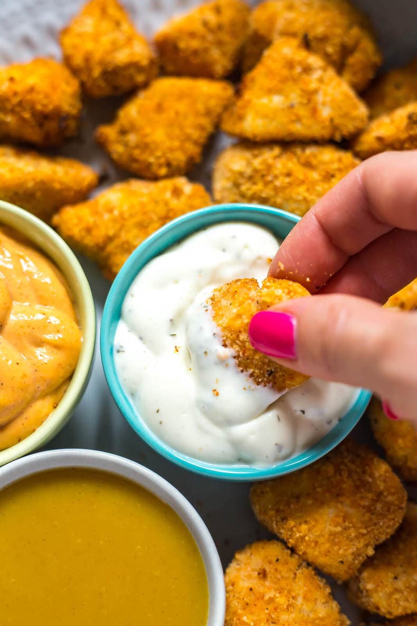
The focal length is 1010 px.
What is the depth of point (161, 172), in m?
0.34
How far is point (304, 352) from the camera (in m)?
0.25
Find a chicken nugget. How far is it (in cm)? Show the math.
Pixel: (125, 217)
Opposite edges: (67, 240), (202, 186)
Apparent size = sqrt((202 - 67)^2 + (240 - 186)^2) = 145 px
True size ≈ 4.7 cm
Depth = focal length * true size / apparent size = 1010 * 4.7 / 145 = 32.7 cm
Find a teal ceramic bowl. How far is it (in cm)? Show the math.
Pixel: (113, 317)
Opposite edges: (166, 226), (254, 478)
Apparent size = sqrt((254 - 166)^2 + (478 - 226)^2) = 267 px
True size ≈ 7.9 cm
Depth = focal length * true size / apparent size = 1010 * 7.9 / 267 = 29.9 cm
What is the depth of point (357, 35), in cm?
33.2
